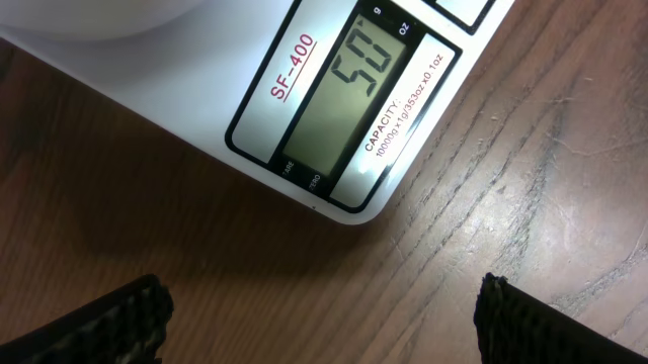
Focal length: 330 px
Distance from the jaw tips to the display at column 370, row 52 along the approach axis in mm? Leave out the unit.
49
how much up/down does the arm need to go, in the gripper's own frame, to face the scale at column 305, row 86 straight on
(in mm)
up by 52
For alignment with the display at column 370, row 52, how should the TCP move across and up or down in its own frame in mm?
right by 16 / up by 63
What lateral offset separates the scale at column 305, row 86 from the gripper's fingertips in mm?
left by 6
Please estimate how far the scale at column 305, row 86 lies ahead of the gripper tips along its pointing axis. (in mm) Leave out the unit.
44
